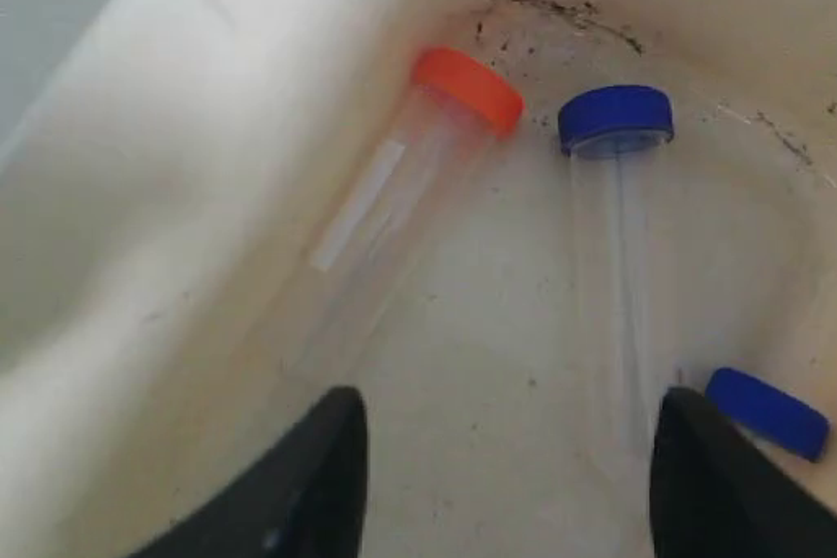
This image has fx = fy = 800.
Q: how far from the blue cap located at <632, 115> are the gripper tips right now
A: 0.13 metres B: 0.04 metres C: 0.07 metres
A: A: 0.13 metres
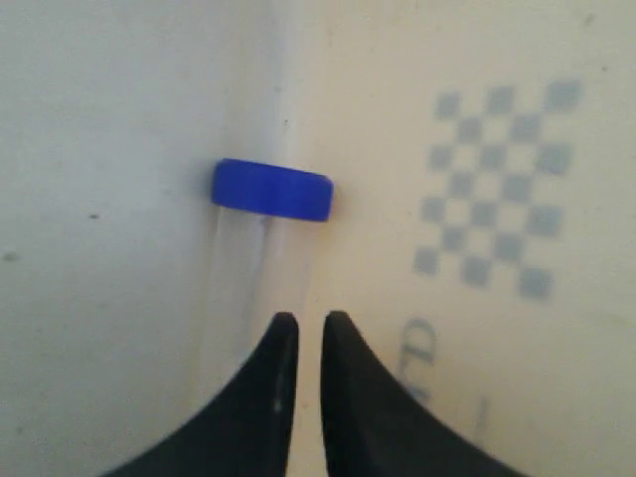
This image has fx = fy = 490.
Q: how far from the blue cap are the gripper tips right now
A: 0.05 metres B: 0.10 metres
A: A: 0.05 metres
